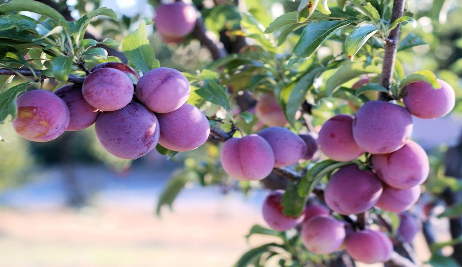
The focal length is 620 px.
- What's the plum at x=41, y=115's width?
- 3.8 cm
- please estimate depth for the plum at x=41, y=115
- 44.4 cm
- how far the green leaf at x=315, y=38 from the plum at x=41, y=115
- 22.5 cm
